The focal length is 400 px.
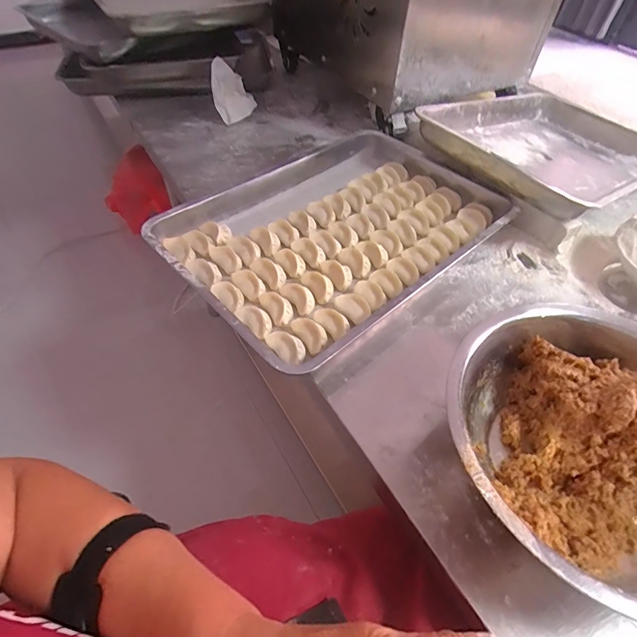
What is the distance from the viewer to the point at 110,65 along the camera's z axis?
0.701 m

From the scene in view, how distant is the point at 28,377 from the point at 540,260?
1523mm

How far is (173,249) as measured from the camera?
1.855 ft

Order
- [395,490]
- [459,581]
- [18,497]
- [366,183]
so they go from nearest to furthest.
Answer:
[18,497]
[459,581]
[395,490]
[366,183]

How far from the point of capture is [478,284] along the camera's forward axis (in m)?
0.581

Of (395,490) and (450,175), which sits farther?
(450,175)

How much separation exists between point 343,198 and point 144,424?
3.657 feet

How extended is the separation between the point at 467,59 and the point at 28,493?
0.968m

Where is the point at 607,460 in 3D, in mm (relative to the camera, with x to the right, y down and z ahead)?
(262, 129, 365)

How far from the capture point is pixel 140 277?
141.5 cm

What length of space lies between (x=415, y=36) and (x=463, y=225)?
0.353m

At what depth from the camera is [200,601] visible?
0.743ft

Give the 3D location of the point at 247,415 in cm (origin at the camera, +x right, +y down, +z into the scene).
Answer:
(-23.0, 31.2, 129.1)

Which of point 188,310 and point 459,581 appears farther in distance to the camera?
point 188,310

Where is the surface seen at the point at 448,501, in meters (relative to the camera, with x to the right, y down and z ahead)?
(0.125, 0.176, 0.388)

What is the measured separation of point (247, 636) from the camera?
0.211 m

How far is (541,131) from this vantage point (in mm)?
888

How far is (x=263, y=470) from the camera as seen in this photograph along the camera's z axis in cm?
127.8

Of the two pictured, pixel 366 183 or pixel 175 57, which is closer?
pixel 366 183

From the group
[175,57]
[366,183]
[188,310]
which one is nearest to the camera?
[366,183]

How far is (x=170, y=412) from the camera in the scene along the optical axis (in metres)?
1.392

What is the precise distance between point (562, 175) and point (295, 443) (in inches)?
37.54

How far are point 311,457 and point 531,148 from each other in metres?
0.962
